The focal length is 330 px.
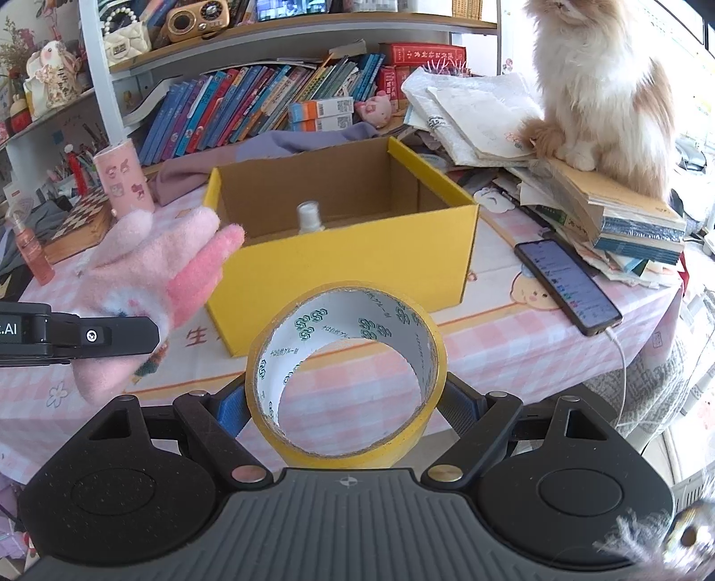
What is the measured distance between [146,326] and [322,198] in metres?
0.354

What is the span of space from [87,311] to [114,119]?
0.704m

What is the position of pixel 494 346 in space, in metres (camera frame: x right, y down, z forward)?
(0.142, 0.047, 0.298)

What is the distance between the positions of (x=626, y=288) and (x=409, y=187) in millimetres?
331

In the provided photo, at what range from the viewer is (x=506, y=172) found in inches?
21.56

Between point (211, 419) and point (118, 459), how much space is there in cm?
2.7

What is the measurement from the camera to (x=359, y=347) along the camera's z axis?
309 millimetres

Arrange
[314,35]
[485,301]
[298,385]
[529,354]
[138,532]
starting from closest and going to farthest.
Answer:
1. [138,532]
2. [298,385]
3. [529,354]
4. [485,301]
5. [314,35]

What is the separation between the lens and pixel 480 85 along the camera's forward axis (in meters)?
0.612

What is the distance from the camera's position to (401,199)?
16.80 inches

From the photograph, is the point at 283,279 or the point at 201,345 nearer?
the point at 283,279

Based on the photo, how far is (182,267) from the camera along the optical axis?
5.56 inches

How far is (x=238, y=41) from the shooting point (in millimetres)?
565

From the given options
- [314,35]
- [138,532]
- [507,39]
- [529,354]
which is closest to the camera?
[138,532]

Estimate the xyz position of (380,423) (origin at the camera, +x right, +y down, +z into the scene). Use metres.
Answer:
(0.035, 0.131, 0.331)

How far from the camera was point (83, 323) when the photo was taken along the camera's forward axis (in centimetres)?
10.2

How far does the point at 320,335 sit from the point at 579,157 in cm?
47.2

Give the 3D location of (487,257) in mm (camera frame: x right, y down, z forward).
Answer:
(178, -51, 395)

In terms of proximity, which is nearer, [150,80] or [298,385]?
[298,385]

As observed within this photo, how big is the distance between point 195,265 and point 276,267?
105 millimetres

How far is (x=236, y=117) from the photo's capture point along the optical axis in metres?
0.692

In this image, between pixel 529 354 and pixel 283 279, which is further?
pixel 529 354

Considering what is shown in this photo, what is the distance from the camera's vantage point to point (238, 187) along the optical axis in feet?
1.324
